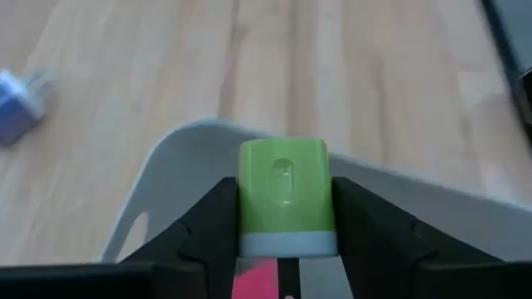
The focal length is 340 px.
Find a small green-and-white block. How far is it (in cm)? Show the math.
Location: (284, 198)
Edge pixels: (285, 139), (289, 256)
Size in pixels = sqrt((289 - 285)^2 + (256 - 139)^2) = 117 px
Actual size ≈ 3.1 cm
Distance = focal length * actual size / size in pixels = 340 * 3.1 / 117 = 9.0 cm
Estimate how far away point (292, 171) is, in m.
0.092
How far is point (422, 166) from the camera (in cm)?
23.6
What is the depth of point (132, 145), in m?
0.218
